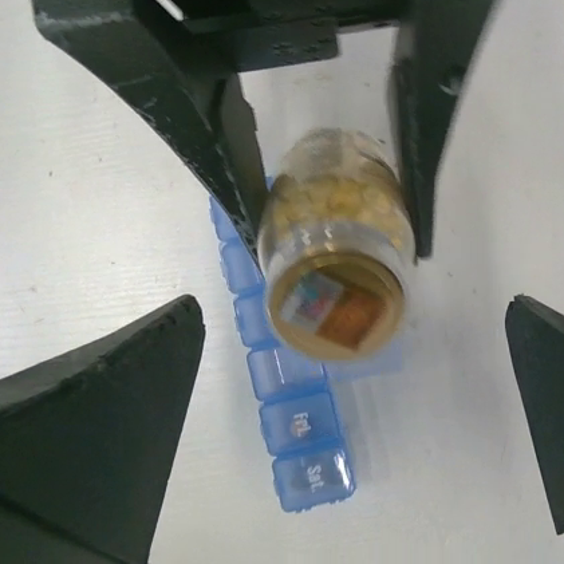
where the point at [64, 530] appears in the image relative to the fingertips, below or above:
Below
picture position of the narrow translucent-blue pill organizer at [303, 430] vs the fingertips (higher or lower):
Lower
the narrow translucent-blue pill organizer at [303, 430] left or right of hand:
Left
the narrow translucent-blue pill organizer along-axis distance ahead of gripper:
1.5 cm
